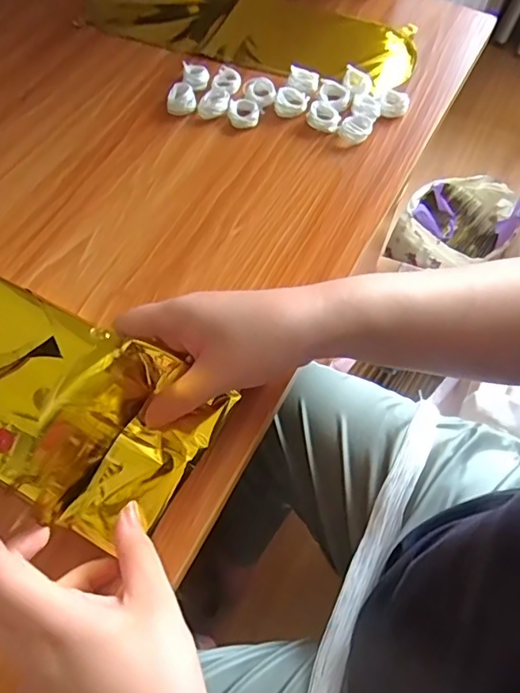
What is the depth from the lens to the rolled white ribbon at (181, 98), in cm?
48.4
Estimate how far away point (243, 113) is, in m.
0.474
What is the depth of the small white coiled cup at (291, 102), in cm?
48.6
